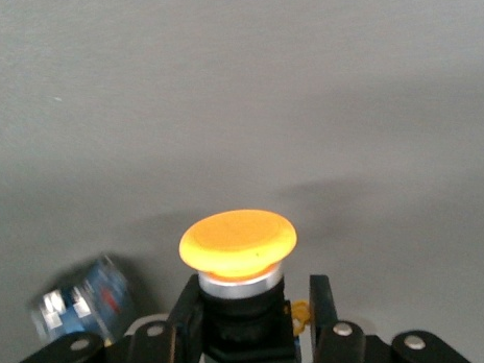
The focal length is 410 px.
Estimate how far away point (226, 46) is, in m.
0.199
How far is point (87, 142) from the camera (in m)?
0.205
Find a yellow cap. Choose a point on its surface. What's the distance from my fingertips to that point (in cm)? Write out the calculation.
Where the fingertips would meet: at (250, 308), depth ≈ 16.4 cm
Yellow cap: at (238, 243), depth ≈ 13.0 cm
Ahead = object depth − fingertip depth = 13.0 − 16.4 = -3.4 cm
Right of the fingertips ≈ -0.2 cm
Down from the fingertips ≈ -3.3 cm
Total distance = √(ahead² + right² + down²) = √((-3.4)² + (-0.2)² + (-3.3)²) = 4.7 cm
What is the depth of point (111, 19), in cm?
19.1
